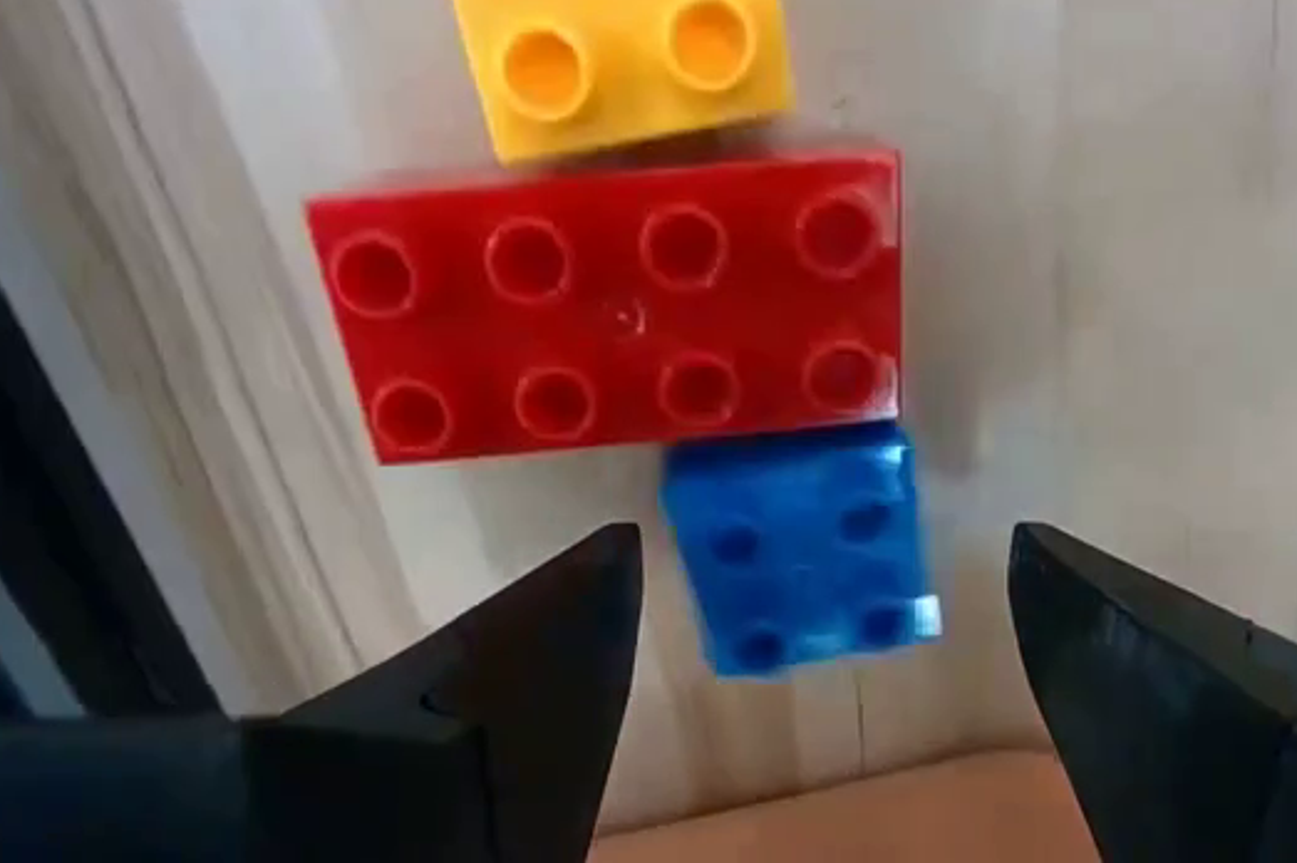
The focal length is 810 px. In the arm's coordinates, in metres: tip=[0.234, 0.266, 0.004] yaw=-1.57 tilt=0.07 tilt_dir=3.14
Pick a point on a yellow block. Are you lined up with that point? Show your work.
Yellow block: at (623, 60)
Going straight down, the gripper lands at: (836, 564)
Error right in the picture ~ -0.023 m
Error up in the picture ~ 0.062 m
Picture right, in the arm's axes = (cos(yaw), sin(yaw)) = (cos(-1.57), sin(-1.57)) = (0.001, -1.000)
Picture up, in the arm's axes = (-sin(yaw), cos(yaw)) = (1.000, 0.001)
Move = error right * picture right + error up * picture up = -0.023 * (0.001, -1.000) + 0.062 * (1.000, 0.001) = (0.062, 0.023) m
Goal = tip + move = (0.234, 0.266) + (0.062, 0.023) = (0.296, 0.289) m
Distance to move = sqrt(0.062**2 + 0.023**2) = 0.066 m
Lined up (within 0.02 m)? 0.066 >= 0.02, so no
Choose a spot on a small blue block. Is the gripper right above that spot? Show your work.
Small blue block: at (794, 554)
Going straight down, the gripper lands at: (836, 564)
Error right in the picture ~ -0.006 m
Error up in the picture ~ 0.007 m
Picture right, in the arm's axes = (cos(yaw), sin(yaw)) = (cos(-1.57), sin(-1.57)) = (0.001, -1.000)
Picture up, in the arm's axes = (-sin(yaw), cos(yaw)) = (1.000, 0.001)
Move = error right * picture right + error up * picture up = -0.006 * (0.001, -1.000) + 0.007 * (1.000, 0.001) = (0.007, 0.006) m
Goal = tip + move = (0.234, 0.266) + (0.007, 0.006) = (0.241, 0.272) m
Distance to move = sqrt(0.007**2 + 0.006**2) = 0.009 m
Lined up (within 0.02 m)? 0.009 < 0.02, so yes
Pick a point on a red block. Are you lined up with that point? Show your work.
Red block: at (611, 306)
Going straight down, the gripper lands at: (836, 564)
Error right in the picture ~ -0.025 m
Error up in the picture ~ 0.038 m
Picture right, in the arm's axes = (cos(yaw), sin(yaw)) = (cos(-1.57), sin(-1.57)) = (0.001, -1.000)
Picture up, in the arm's axes = (-sin(yaw), cos(yaw)) = (1.000, 0.001)
Move = error right * picture right + error up * picture up = -0.025 * (0.001, -1.000) + 0.038 * (1.000, 0.001) = (0.038, 0.025) m
Goal = tip + move = (0.234, 0.266) + (0.038, 0.025) = (0.272, 0.291) m
Distance to move = sqrt(0.038**2 + 0.025**2) = 0.045 m
Lined up (within 0.02 m)? 0.045 >= 0.02, so no
